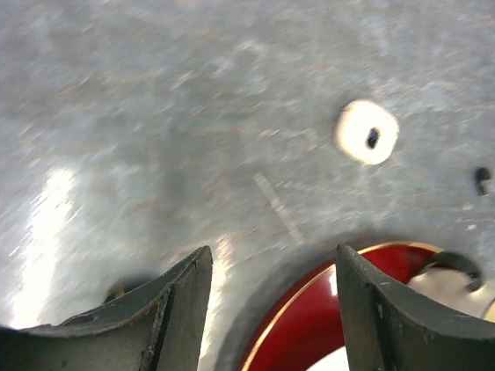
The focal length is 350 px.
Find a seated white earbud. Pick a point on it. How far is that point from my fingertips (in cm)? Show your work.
Where the fingertips would meet: at (273, 255), depth ≈ 14.9 cm
Seated white earbud: at (367, 131), depth ≈ 27.4 cm
Ahead = object depth - fingertip depth = 27.4 - 14.9 = 12.5 cm
Right of the fingertips ≈ 7.3 cm
Down from the fingertips ≈ -8.3 cm
Total distance = √(ahead² + right² + down²) = √(12.5² + 7.3² + (-8.3)²) = 16.7 cm
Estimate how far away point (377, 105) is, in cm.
30.5
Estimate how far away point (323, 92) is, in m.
0.282
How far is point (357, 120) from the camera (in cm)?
27.1
